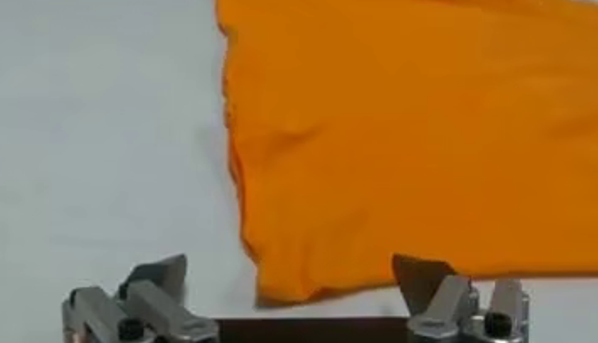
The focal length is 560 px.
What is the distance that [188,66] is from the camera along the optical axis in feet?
1.244

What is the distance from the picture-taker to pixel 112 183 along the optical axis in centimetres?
27.4

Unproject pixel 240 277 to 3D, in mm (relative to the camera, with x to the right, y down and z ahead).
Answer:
(-26, 46, 246)

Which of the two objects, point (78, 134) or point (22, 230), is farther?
point (78, 134)

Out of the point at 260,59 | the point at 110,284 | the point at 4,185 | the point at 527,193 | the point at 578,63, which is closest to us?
the point at 110,284

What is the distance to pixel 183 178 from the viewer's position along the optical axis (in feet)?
0.944

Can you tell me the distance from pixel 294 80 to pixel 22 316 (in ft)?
0.769

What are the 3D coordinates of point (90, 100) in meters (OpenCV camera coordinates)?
(-0.125, -0.042, 0.323)

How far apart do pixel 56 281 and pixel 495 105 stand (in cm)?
32.9

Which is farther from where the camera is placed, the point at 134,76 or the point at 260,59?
the point at 260,59

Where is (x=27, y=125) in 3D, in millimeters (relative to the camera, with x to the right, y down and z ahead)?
(-148, -25, 293)

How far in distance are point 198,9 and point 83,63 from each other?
5.25 inches

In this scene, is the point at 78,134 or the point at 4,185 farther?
the point at 78,134

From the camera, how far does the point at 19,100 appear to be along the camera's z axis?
30.9 cm

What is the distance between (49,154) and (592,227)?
29.9cm

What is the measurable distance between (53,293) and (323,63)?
259 millimetres

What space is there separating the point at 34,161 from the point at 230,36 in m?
0.186

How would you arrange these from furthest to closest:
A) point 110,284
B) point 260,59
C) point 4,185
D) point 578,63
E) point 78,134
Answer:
point 578,63
point 260,59
point 78,134
point 4,185
point 110,284

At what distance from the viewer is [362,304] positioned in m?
0.247

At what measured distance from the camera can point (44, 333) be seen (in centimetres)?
20.5

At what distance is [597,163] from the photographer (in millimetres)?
384

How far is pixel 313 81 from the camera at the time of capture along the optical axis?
388mm

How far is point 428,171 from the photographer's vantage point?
33.4 cm
